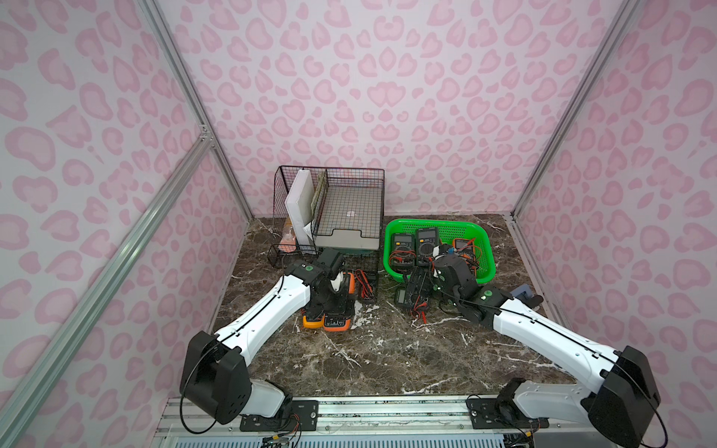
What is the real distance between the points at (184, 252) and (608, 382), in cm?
103.7
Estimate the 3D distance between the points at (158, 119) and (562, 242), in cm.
132.9
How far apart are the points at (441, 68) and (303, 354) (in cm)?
96.5
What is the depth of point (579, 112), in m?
0.890
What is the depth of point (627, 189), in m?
0.750
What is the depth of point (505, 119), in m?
0.949
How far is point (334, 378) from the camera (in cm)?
81.6
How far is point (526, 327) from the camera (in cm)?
50.1
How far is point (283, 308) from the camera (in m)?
0.510
